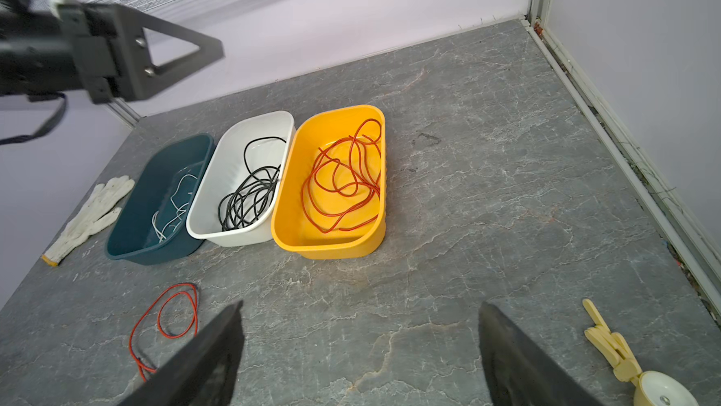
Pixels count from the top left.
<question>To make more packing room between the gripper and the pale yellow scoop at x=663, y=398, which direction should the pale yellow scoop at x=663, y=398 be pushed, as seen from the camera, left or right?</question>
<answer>right</answer>
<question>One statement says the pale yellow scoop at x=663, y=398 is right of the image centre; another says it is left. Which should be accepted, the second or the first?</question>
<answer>the first</answer>
